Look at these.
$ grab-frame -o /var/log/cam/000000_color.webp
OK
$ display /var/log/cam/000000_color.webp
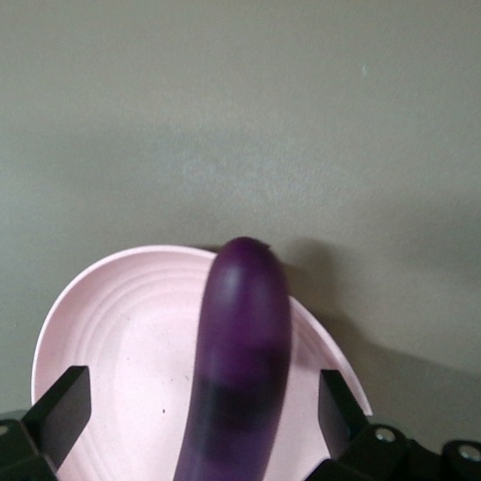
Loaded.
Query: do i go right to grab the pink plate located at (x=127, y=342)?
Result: No
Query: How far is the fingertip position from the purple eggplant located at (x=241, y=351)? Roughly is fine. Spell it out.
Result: Four centimetres
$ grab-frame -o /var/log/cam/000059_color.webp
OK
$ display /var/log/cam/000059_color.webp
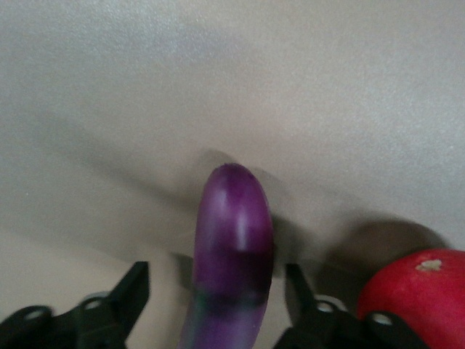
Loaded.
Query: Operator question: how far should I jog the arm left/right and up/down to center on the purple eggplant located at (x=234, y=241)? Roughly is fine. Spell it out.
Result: One centimetre to the right and four centimetres up
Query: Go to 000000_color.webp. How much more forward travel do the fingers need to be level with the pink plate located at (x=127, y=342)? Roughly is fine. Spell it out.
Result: Six centimetres
